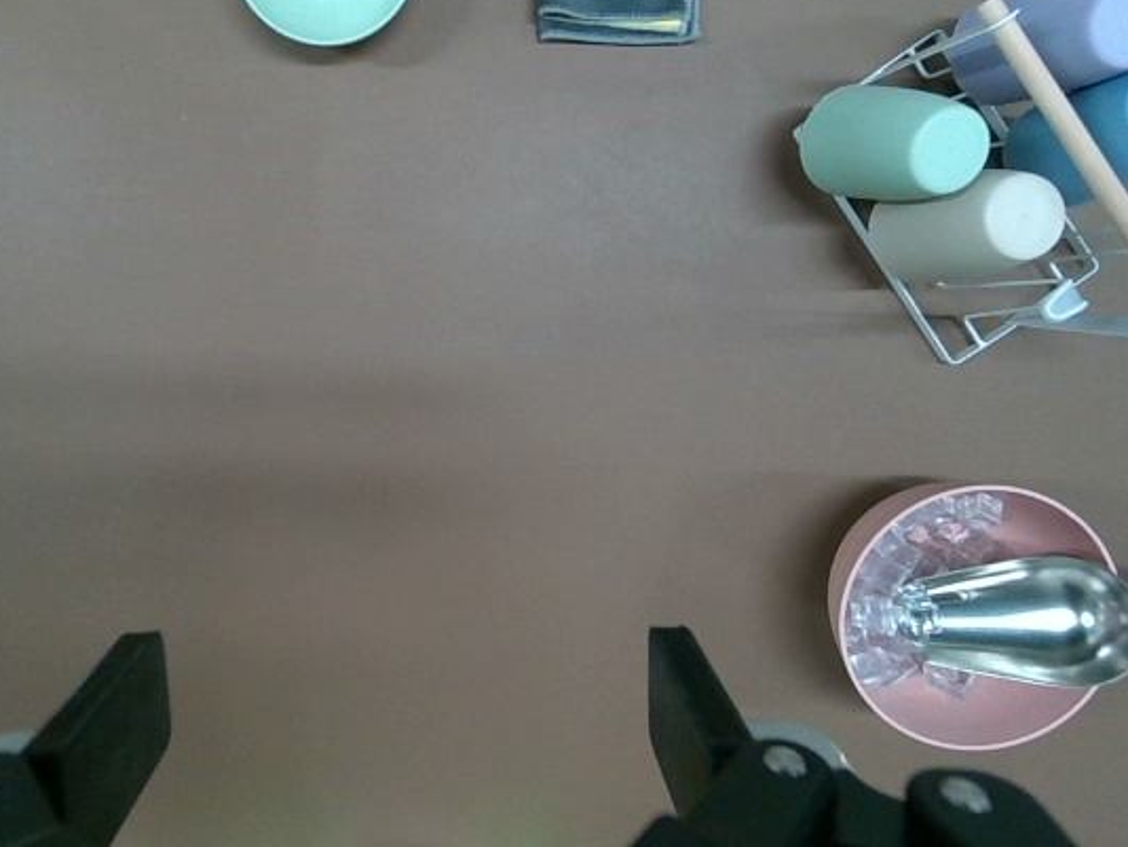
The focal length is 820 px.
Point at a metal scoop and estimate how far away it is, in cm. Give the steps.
Pixel: (1046, 619)
Opposite edges: (1017, 560), (1017, 679)
Apparent span = 679 - 560 = 119 px
True span: about 8.4 cm
Depth = focal length * true span / apparent span = 820 * 8.4 / 119 = 57.9 cm
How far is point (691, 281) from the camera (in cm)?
65.1
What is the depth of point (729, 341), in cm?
65.4
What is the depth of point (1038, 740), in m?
0.676
